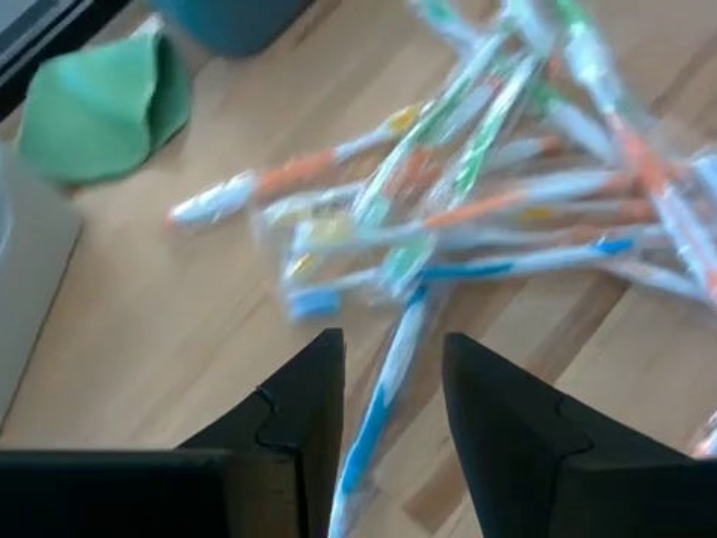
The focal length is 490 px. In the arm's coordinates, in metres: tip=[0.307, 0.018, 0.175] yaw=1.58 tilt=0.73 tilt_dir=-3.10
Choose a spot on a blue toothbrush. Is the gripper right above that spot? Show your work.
Blue toothbrush: pixel (378, 404)
Where the gripper would land: (376, 419)
Offset right in the picture: about 0.002 m
Offset up in the picture: about 0.008 m
Picture right, in the arm's axes = (cos(yaw), sin(yaw)) = (cos(1.58), sin(1.58)) = (-0.009, 1.000)
Picture up, in the arm's axes = (-sin(yaw), cos(yaw)) = (-1.000, -0.009)
Move = offset right * picture right + offset up * picture up = 0.002 * (-0.009, 1.000) + 0.008 * (-1.000, -0.009) = (-0.008, 0.002) m
Target = tip + move = (0.307, 0.018) + (-0.008, 0.002) = (0.299, 0.020) m
Length of the move = sqrt((-0.008)^2 + 0.002^2) = 0.008 m
Lined up (within 0.02 m)? 0.008 < 0.02, so yes
